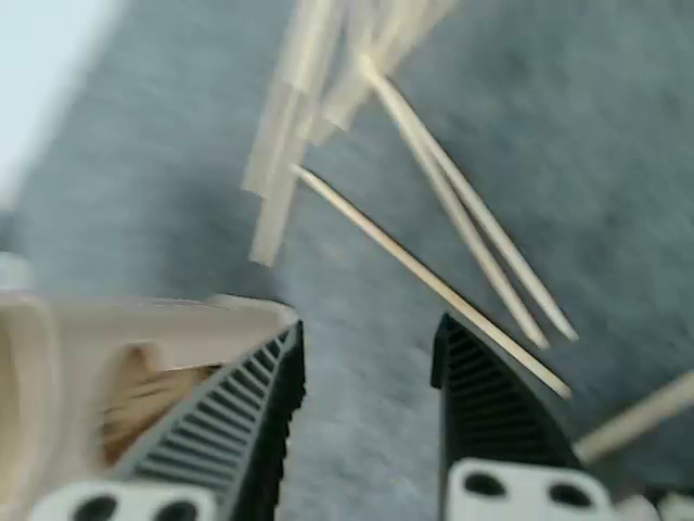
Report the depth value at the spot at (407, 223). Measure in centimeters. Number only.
28.2
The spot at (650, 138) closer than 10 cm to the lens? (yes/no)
no
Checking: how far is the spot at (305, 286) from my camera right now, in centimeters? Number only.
30.6
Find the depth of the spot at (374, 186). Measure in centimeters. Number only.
29.5
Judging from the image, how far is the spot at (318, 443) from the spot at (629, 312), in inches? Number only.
7.0
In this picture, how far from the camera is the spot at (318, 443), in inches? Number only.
11.3
